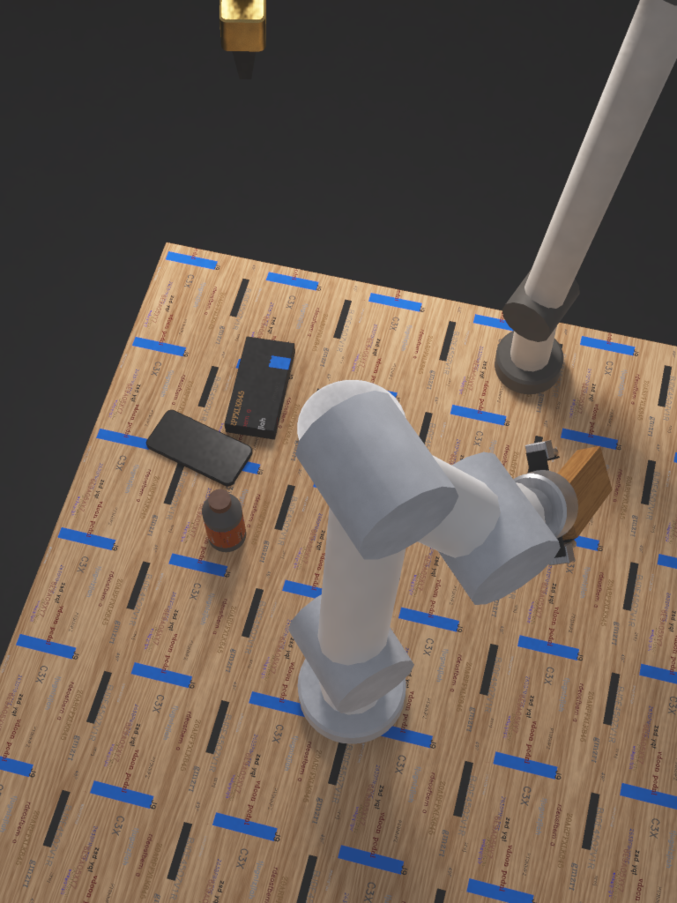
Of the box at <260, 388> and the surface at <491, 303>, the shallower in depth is the box at <260, 388>.
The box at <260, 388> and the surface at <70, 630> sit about 0.44 meters from each other.
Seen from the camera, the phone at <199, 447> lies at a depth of 1.96 meters.
